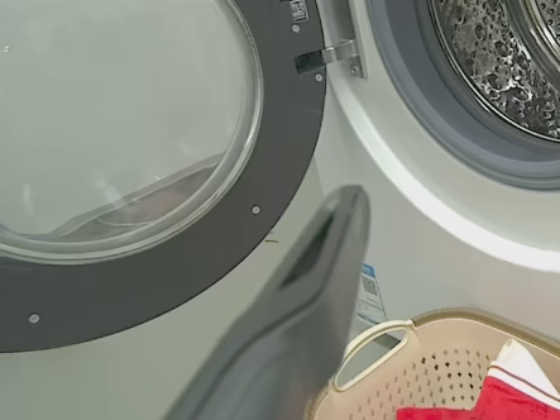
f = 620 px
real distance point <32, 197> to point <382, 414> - 16 in
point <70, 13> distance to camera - 22 in
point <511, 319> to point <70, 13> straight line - 20 in
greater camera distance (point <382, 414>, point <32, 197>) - Point <382, 414>
